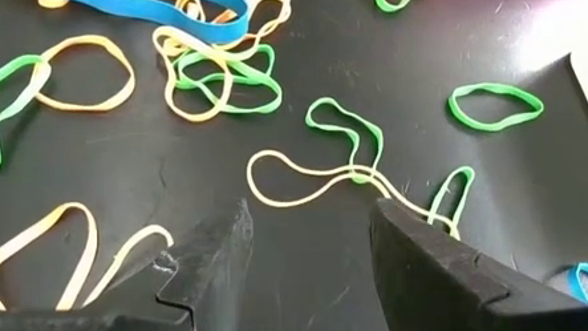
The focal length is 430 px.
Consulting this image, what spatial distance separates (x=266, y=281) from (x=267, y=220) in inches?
1.36

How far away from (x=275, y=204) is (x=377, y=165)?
0.07m

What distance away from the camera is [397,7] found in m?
0.34

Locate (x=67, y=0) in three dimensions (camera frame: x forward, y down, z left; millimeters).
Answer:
(282, -112, 155)

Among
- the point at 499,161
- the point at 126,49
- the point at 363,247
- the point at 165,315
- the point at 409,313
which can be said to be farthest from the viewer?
the point at 499,161

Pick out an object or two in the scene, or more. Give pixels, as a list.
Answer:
- thin yellow band (297,182)

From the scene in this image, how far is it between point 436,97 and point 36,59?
0.27 metres

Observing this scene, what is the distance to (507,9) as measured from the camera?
1.243 ft

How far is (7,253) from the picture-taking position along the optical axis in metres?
0.21

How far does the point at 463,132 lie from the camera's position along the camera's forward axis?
0.31m

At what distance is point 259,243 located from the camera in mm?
246

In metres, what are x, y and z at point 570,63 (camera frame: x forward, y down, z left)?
(0.367, -0.086, -0.231)

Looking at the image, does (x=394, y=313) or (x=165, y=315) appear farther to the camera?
(x=394, y=313)

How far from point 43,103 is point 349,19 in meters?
0.23

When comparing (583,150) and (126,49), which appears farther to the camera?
(583,150)

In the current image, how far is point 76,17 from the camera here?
11.08 inches

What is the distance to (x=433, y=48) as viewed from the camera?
0.34 metres

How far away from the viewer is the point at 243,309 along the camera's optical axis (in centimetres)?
23.0
